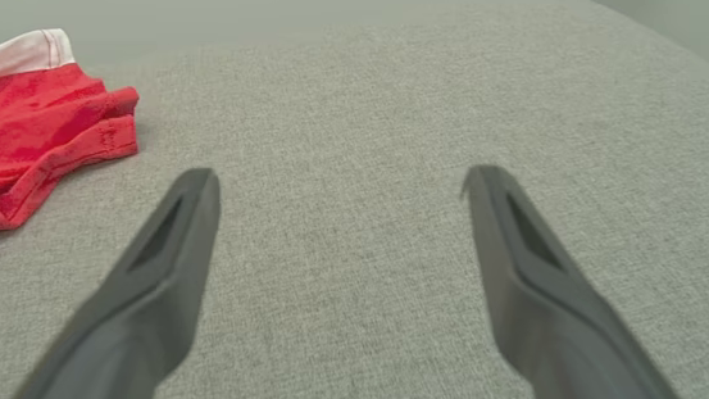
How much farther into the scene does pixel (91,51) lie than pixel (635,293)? 47.1 cm
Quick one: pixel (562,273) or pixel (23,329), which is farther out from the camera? pixel (23,329)
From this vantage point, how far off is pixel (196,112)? 35.5 cm
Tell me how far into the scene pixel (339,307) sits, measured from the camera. 23.8 cm
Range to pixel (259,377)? 21.7 cm
